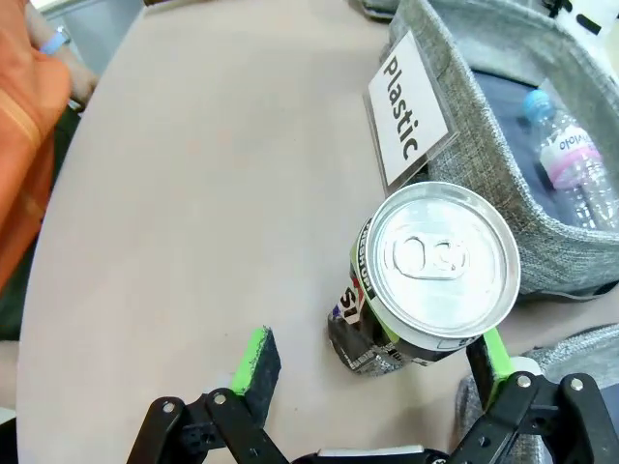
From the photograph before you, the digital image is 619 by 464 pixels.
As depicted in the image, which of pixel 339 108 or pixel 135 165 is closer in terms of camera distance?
pixel 135 165

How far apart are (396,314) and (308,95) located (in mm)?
263

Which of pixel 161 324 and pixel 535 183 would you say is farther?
pixel 535 183

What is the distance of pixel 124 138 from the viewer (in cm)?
28.6

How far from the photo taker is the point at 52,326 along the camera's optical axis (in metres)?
0.212

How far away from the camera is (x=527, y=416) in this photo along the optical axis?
0.081 meters

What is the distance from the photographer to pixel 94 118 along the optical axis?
299 mm

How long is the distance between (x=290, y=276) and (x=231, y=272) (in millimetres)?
41

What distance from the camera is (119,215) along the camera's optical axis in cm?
25.2

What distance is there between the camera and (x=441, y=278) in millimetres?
103

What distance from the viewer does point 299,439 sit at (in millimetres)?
191

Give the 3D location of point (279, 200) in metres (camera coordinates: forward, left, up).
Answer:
(0.260, 0.023, 0.027)

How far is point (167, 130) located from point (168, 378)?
0.209 m

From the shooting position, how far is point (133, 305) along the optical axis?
22.3 cm

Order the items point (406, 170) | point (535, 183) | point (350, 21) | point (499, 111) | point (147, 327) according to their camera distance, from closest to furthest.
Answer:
1. point (147, 327)
2. point (406, 170)
3. point (535, 183)
4. point (499, 111)
5. point (350, 21)

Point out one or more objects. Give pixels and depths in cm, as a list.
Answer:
- can [440, 261]: 10.5 cm

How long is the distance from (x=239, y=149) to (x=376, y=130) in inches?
4.59

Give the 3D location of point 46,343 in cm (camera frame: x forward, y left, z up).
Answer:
(20.6, 20.0, -8.1)
